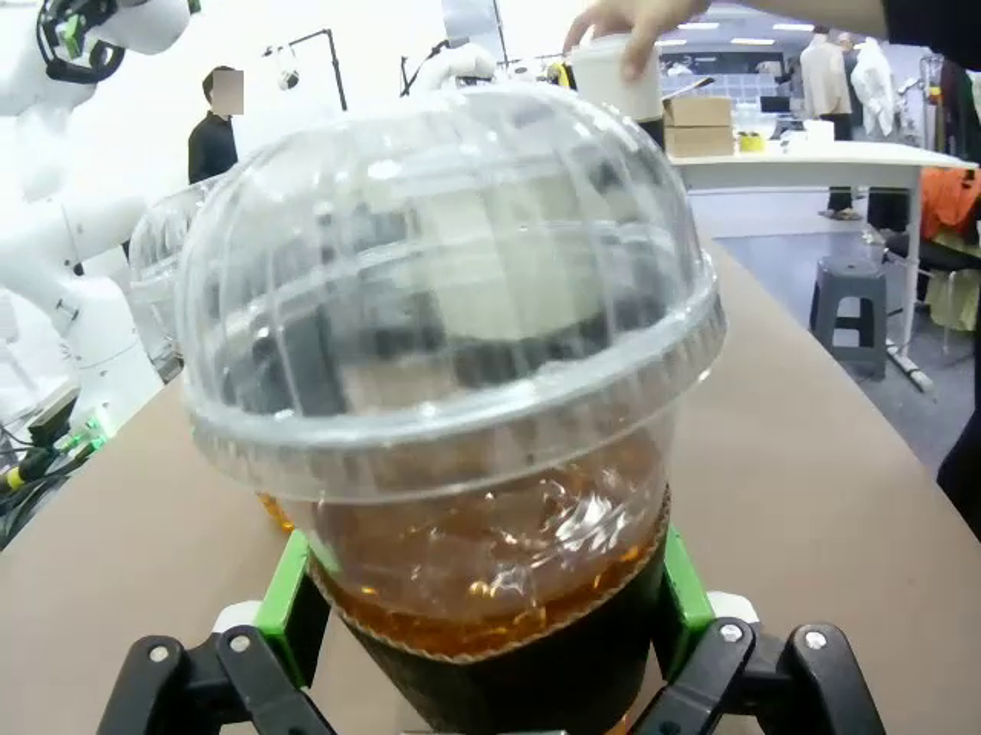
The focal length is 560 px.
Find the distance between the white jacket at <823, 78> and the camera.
approximately 352.9 cm

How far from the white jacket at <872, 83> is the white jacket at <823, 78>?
approximately 97.1 cm

